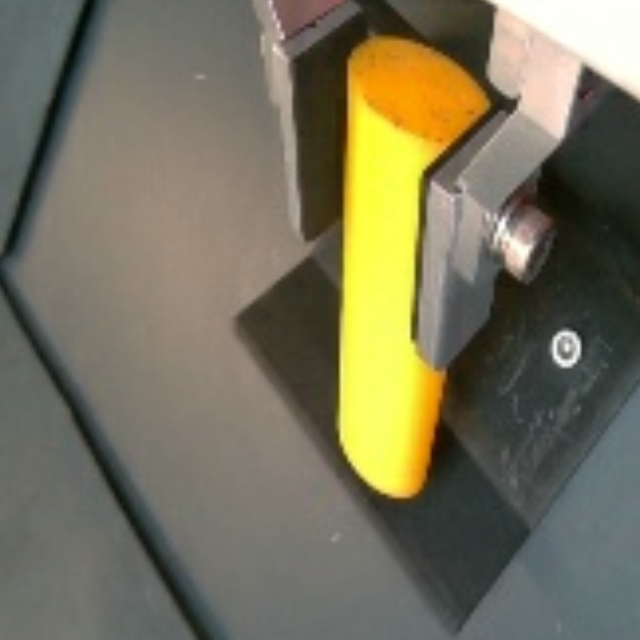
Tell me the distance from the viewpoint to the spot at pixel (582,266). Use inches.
approximately 7.8 inches
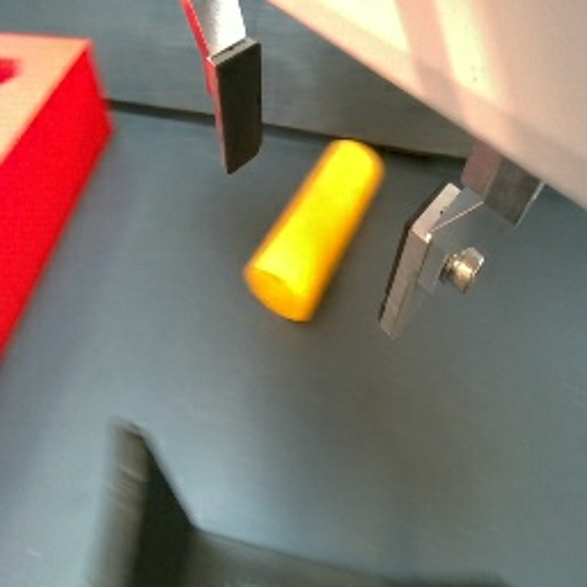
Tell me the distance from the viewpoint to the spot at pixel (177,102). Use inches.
approximately 10.8 inches
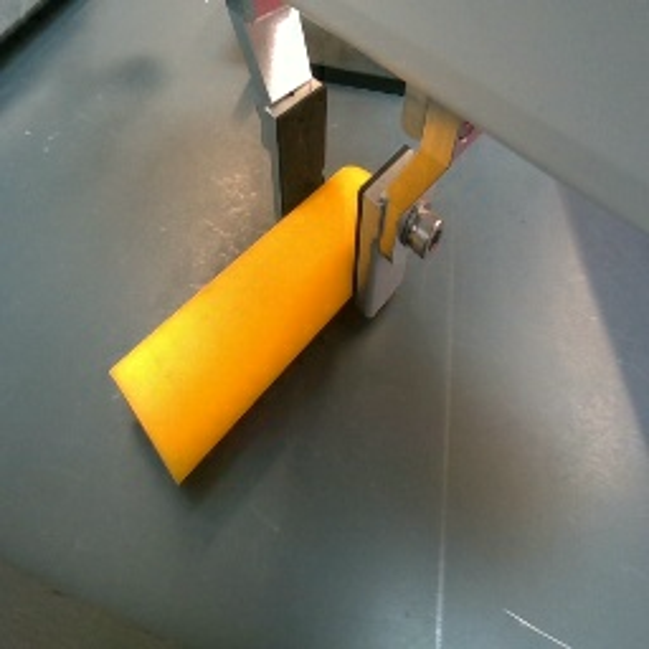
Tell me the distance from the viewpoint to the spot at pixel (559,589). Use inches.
approximately 4.1 inches
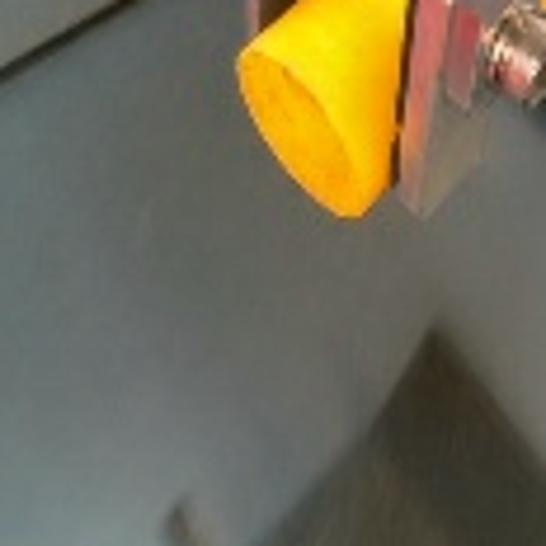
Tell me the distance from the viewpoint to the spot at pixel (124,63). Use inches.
approximately 13.9 inches
